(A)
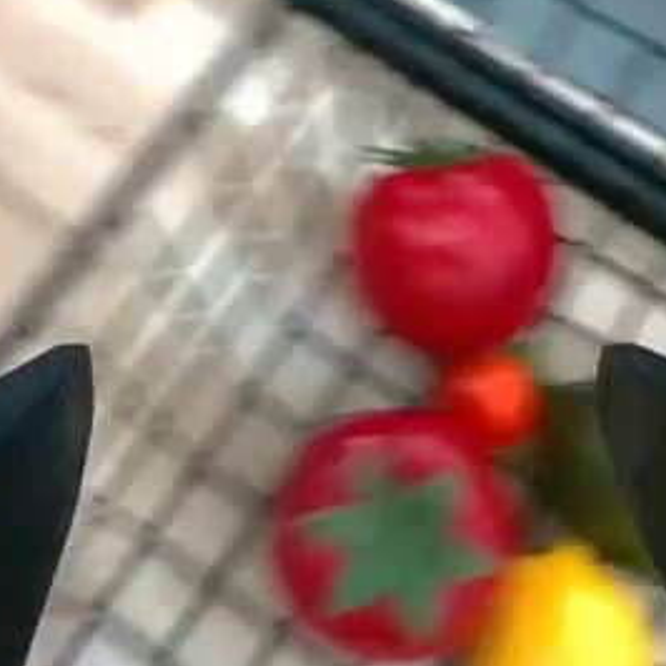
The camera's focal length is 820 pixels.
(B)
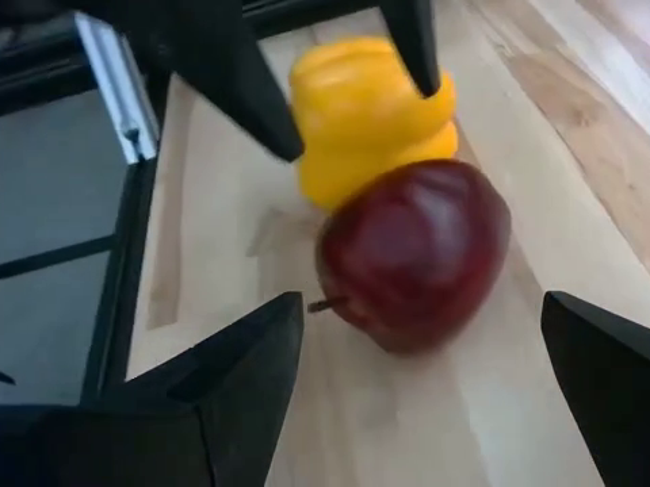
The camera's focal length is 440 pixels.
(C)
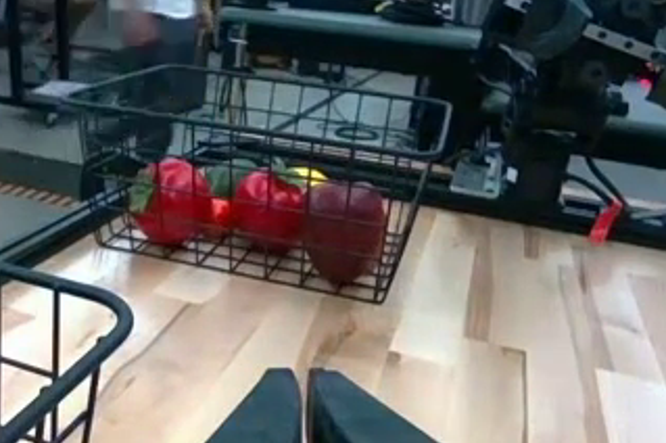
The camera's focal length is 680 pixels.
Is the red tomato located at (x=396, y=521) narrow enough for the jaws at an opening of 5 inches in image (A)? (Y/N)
Y
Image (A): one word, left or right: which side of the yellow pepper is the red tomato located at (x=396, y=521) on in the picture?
left
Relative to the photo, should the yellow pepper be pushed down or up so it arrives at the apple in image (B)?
down
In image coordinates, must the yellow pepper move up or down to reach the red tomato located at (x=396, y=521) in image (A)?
up
